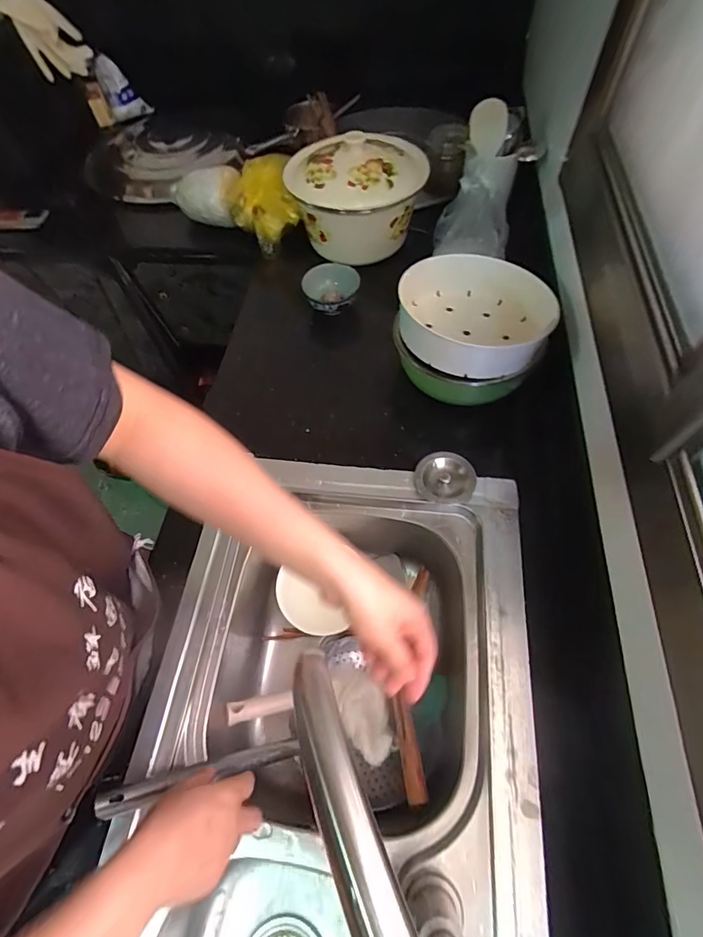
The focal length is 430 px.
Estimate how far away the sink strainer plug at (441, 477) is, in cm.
63.1
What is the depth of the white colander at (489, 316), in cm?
65.6
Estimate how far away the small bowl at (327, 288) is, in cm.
80.1
